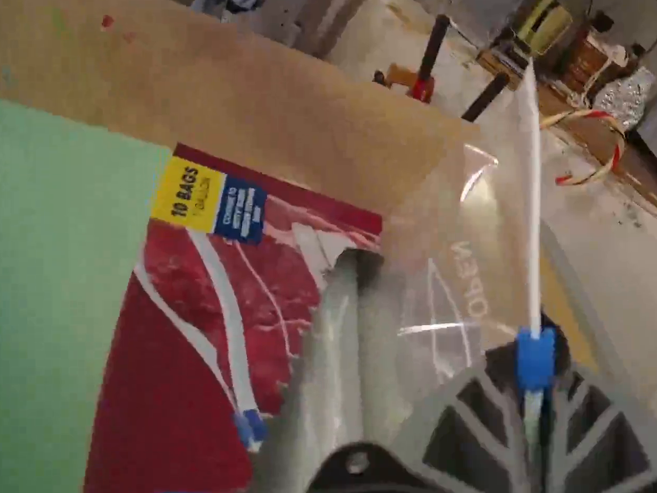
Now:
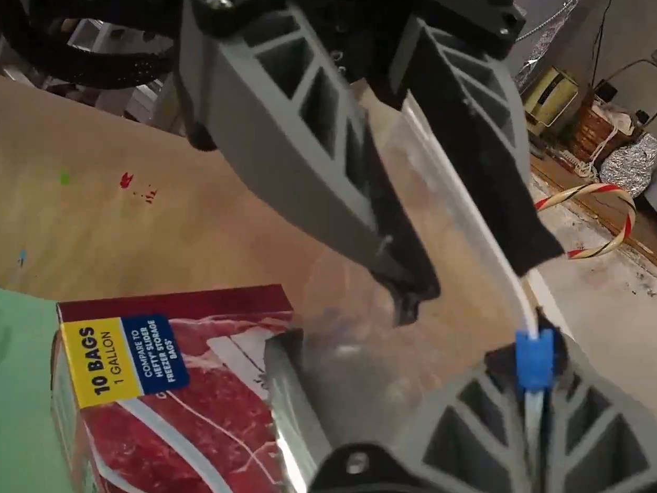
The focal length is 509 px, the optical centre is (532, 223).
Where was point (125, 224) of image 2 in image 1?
[103, 58]
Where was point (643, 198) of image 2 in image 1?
[634, 132]
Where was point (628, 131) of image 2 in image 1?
[622, 63]
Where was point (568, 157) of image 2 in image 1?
[561, 87]
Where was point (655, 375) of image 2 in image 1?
[638, 306]
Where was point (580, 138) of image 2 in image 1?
[574, 68]
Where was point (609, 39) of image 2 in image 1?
out of view
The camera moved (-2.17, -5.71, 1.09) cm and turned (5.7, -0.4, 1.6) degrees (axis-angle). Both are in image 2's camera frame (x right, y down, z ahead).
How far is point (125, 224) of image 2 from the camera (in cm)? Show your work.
In image 1: (103, 58)
Lens distortion: too large to triangulate
Estimated depth ≈ 23.1 cm
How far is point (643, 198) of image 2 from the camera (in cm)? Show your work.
In image 1: (634, 132)
Lens distortion: small
With the camera's turn undone = (634, 132) rotated by (-5.7, 0.4, -1.6) degrees = (635, 181)
Disparity in y = 181 − 198 = -17 px
Pixels from centre = 181 − 223 = -42 px
Depth = (focal length × move down − pixels from centre × move ahead) ÷ disparity = (509 × (-5.71) − (-42) × 1.09) ÷ (-17) = (-2906.39 − (-45.78)) ÷ (-17) = -2860.61 ÷ (-17) = 168.3 cm
